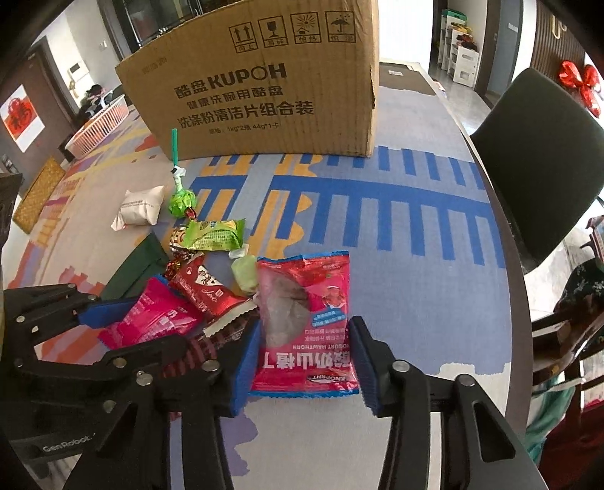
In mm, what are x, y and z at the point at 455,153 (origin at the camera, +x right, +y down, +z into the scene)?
(154, -109, 184)

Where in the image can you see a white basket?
(100, 126)

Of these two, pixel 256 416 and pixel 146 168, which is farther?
pixel 146 168

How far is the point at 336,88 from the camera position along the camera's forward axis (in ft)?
0.42

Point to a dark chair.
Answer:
(540, 158)

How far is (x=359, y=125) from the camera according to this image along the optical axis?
6.13 inches

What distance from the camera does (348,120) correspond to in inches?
6.01

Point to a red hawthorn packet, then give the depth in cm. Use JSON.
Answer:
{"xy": [306, 324], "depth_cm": 11.0}

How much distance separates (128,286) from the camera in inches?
5.82

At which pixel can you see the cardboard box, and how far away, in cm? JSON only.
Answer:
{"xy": [264, 87], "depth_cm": 13.6}

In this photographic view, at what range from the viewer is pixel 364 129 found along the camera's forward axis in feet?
0.52

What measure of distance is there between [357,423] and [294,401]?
37 millimetres

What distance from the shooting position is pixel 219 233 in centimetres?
14.7

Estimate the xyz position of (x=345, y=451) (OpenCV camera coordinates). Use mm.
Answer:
(22, 104, 93)

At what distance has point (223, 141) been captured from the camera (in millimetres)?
196

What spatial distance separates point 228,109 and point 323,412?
22.8 cm

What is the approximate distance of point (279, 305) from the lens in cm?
11.6

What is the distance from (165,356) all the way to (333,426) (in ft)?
0.32

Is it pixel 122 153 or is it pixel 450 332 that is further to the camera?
pixel 122 153

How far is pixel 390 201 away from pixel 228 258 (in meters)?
0.12

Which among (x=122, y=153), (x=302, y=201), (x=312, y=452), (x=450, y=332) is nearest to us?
(x=312, y=452)
